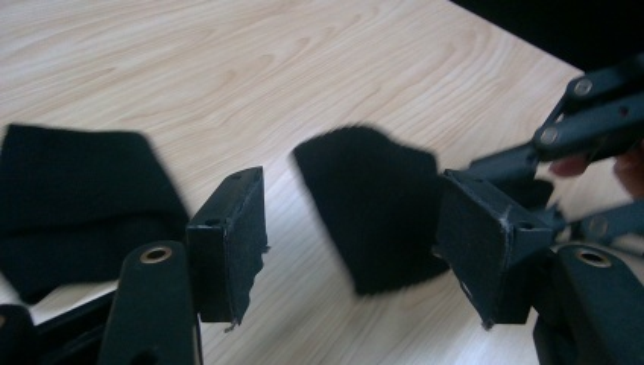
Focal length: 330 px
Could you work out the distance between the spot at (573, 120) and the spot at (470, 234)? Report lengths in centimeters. Around 7.6 centimeters.
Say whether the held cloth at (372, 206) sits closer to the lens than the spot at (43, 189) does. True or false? True
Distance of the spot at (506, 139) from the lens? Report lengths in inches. Maybe 11.3 inches.
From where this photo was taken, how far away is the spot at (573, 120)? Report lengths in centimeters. Somewhere near 12.3 centimeters.
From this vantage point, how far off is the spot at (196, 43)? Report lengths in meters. Looks like 0.303 meters.
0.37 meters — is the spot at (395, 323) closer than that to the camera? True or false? True
